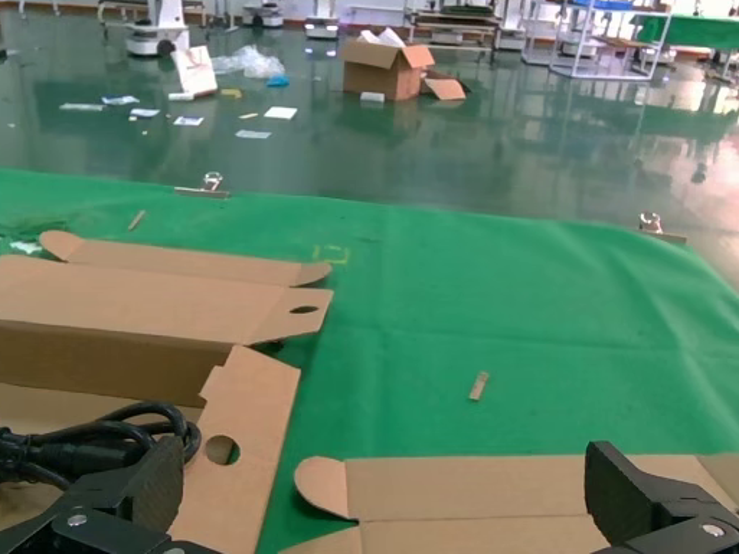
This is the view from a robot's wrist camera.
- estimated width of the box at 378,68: 34 cm.
